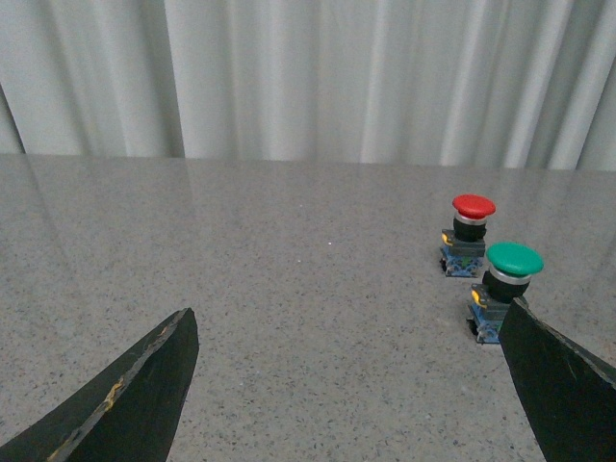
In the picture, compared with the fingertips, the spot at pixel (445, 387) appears lower.
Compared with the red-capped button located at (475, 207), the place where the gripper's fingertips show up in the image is lower.
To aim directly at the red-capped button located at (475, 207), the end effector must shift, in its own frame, down.
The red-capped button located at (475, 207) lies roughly 0.288 metres from the fingertips.
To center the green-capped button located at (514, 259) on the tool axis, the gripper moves 0.137 metres right and 0.083 metres down.
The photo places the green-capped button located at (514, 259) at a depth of 0.271 metres.
